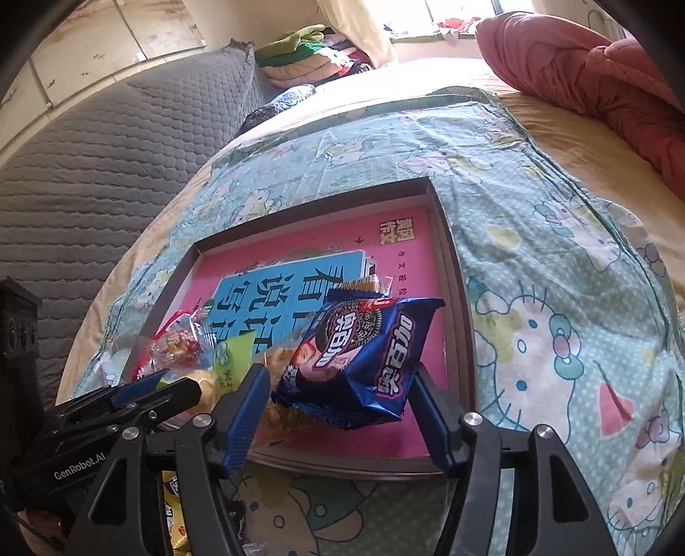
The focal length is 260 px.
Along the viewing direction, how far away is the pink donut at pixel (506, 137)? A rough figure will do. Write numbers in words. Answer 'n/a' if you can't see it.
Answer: n/a
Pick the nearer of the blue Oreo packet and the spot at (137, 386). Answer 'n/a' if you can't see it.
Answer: The blue Oreo packet
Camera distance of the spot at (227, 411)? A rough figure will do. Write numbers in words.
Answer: Seventy-eight millimetres
